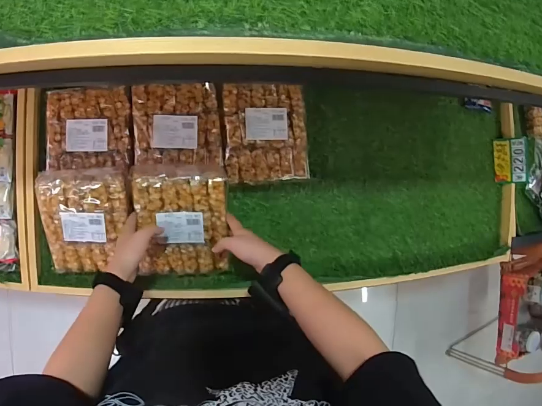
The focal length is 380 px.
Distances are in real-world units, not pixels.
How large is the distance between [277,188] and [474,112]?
0.569m

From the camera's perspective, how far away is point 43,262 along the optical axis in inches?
25.85

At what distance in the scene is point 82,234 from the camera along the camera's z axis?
0.611 meters

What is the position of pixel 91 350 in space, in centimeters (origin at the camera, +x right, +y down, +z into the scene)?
(-19.3, 17.6, 37.0)

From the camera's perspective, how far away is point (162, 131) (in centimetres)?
63.8

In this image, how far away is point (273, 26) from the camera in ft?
1.186

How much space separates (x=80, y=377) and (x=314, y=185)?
1.918 ft

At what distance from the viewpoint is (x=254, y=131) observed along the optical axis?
68.5cm

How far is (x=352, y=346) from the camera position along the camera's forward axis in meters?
0.396

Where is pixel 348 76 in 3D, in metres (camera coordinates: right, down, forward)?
(0.175, -0.262, 0.764)

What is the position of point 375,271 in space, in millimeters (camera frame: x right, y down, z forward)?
(235, 151, 804)

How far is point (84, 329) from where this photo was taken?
0.380m

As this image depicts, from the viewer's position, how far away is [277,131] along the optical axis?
0.702 metres

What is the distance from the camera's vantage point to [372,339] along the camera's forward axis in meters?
0.402
